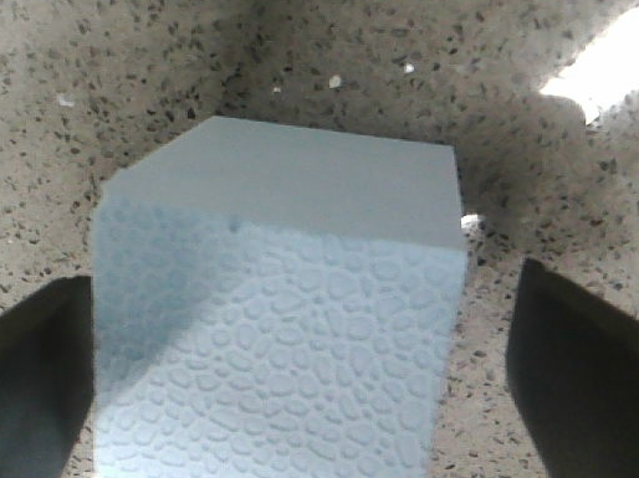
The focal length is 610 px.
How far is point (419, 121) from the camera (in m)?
0.143
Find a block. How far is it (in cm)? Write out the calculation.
Location: (279, 266)
Opposite edges: (95, 308), (455, 308)
Apparent size = 455 - 95 = 360 px
Real size ~ 5.9 cm
Distance from the camera = focal length * real size / apparent size = 610 * 5.9 / 360 = 10.0 cm
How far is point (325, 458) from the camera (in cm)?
10.3
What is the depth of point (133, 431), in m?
0.108
